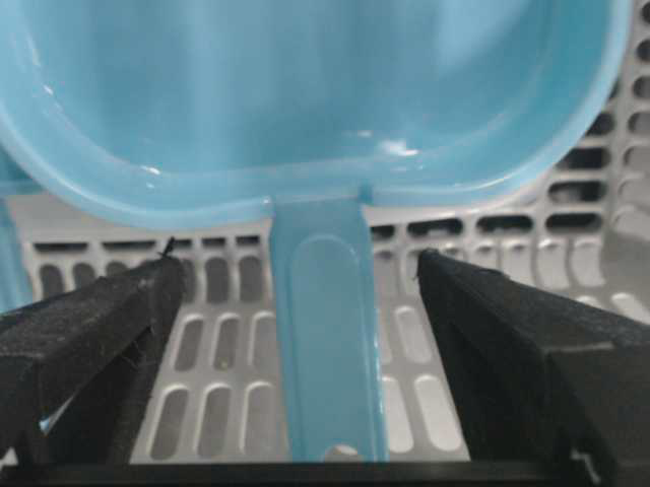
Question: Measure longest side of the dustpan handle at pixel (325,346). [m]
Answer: Approx. 0.066 m.

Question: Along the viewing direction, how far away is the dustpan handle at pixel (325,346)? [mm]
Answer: Approx. 163 mm.

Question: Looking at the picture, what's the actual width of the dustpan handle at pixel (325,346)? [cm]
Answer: Approx. 2.5 cm.

